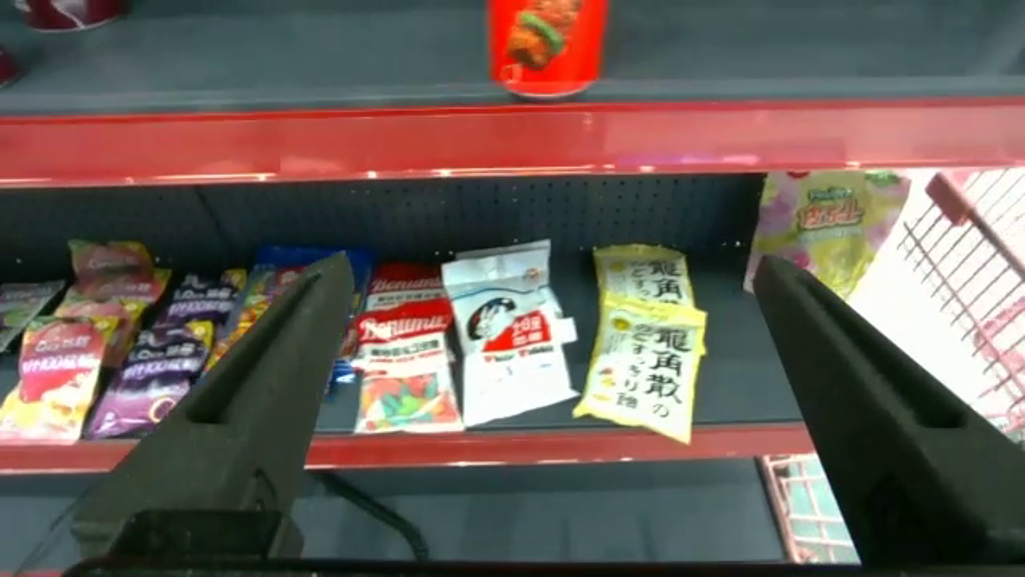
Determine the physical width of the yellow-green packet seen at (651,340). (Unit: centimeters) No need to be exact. About 12 centimeters
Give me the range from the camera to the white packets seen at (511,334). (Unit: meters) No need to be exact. About 0.66 meters
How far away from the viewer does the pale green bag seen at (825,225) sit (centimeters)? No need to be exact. About 67 centimeters
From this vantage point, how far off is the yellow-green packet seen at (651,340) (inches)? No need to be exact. About 26 inches
